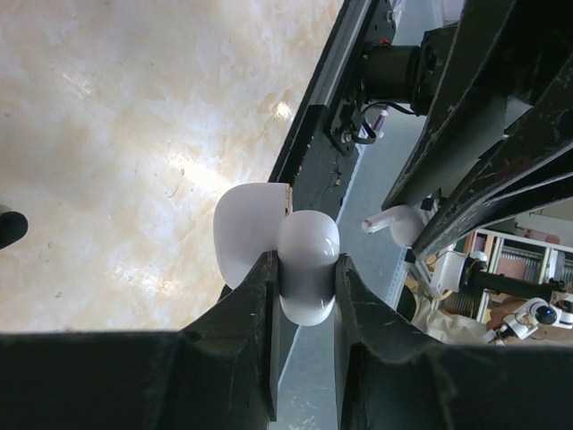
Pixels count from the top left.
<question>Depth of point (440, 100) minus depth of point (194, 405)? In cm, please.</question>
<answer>8.8</answer>
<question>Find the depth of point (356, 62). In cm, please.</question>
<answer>42.4</answer>
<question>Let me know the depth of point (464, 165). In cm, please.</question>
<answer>15.8</answer>
